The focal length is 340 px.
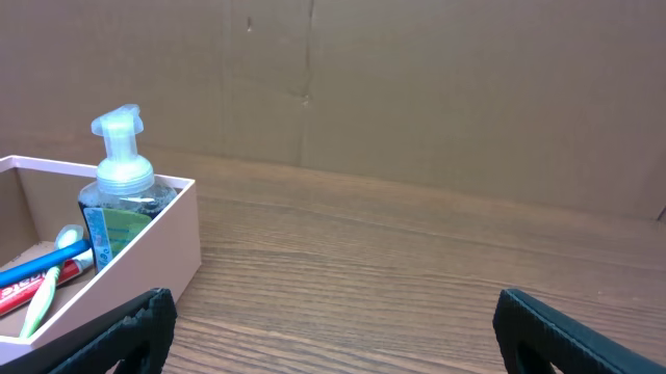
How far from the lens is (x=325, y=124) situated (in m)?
0.597

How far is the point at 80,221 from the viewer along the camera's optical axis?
1.190ft

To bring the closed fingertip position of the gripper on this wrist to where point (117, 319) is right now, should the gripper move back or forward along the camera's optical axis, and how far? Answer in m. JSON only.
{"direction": "back", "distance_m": 0.022}

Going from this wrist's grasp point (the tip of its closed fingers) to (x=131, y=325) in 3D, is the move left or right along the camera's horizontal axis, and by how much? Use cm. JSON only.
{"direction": "left", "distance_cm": 4.5}

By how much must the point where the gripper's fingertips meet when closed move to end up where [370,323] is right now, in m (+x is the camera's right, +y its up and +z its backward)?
(0.040, -0.099, -0.230)

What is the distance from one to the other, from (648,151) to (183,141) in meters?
0.813

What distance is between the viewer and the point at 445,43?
51.9cm

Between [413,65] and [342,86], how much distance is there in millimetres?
118

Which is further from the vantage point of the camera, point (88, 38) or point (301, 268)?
point (88, 38)

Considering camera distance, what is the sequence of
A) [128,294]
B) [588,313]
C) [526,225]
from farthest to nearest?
1. [526,225]
2. [588,313]
3. [128,294]

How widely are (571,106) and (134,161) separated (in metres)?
0.619

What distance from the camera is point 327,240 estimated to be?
1.438ft

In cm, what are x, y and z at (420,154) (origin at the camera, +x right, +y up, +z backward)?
(16.2, 5.6, -60.2)

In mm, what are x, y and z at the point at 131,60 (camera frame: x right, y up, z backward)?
(-345, 217, -583)

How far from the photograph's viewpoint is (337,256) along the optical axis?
0.412 m

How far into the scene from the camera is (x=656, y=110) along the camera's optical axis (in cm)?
52.7

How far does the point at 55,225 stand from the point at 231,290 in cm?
21.4

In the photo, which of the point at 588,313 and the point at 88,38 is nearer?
the point at 588,313

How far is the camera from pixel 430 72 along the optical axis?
540 millimetres

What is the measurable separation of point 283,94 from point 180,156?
0.226 meters

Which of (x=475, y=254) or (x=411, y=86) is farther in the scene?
(x=411, y=86)

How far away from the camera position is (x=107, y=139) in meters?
0.264

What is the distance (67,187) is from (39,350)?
1.169 feet

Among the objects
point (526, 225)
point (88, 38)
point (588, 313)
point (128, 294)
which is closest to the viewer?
point (128, 294)

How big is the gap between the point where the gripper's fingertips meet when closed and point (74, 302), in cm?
17.7

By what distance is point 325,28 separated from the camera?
1.735 feet

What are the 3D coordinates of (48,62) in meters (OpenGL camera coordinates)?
(-0.506, 0.221, -0.601)
